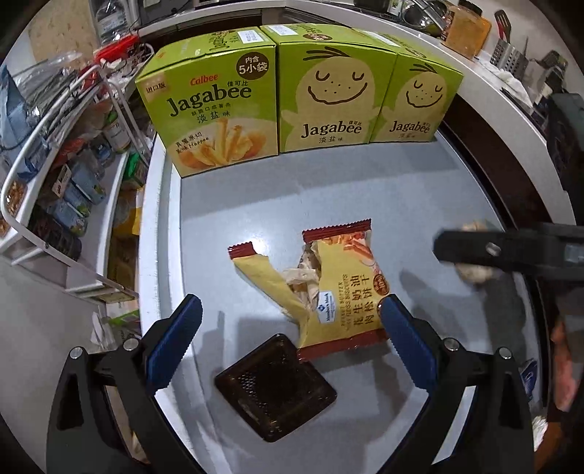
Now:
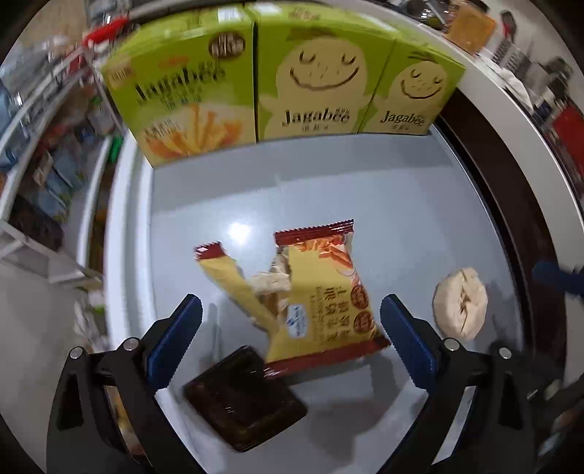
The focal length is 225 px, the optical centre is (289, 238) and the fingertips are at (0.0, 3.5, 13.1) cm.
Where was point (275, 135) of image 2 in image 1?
[295, 147]
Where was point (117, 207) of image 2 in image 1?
[149, 213]
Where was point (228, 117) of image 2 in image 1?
[253, 130]
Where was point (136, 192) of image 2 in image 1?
[166, 200]
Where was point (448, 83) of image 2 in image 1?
[448, 90]
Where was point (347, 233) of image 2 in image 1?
[366, 230]
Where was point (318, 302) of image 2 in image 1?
[345, 288]
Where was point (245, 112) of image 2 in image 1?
[268, 125]
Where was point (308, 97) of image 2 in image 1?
[324, 111]
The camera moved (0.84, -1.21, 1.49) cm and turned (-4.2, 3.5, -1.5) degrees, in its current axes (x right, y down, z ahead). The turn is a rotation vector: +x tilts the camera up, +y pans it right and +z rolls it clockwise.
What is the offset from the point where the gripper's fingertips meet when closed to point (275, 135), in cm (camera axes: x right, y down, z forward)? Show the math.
Same point in image 1: (295, 147)
Lens distortion: small
Corrected for the turn = (295, 147) rotated by (4.2, -3.5, 1.5) degrees = (284, 127)
Disparity in x = 284 − 275 = 9 px, too small to triangulate
Depth ≈ 18.7 cm
Right of the camera ≈ -1.3 cm
Down from the camera ≈ -9.2 cm
Offset = (right, down, depth) − fingertips = (-1.3, -9.2, 18.7) − (0.0, 3.5, 13.1) = (-1.3, -12.7, 5.6) cm
Between the fingers? no
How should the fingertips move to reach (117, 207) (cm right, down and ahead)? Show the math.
Same point in image 1: (149, 213)
Lens distortion: too large to triangulate
Depth ≈ 13.8 cm
Right of the camera ≈ -13.6 cm
Down from the camera ≈ -2.4 cm
Offset = (right, down, depth) − fingertips = (-13.6, -2.4, 13.8) − (0.0, 3.5, 13.1) = (-13.6, -5.9, 0.7) cm
Between the fingers? no
